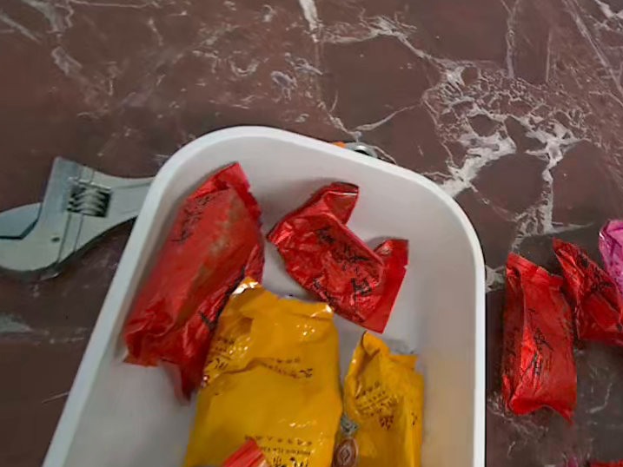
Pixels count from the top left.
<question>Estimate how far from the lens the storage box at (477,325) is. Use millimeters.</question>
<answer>291</answer>
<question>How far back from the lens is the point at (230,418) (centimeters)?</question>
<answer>28.0</answer>
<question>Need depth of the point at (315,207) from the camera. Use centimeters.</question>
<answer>31.3</answer>
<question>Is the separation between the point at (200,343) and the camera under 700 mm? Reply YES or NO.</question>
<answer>YES</answer>
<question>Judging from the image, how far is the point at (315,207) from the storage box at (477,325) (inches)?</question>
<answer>3.9</answer>
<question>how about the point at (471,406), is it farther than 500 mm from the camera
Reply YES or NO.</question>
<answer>NO</answer>
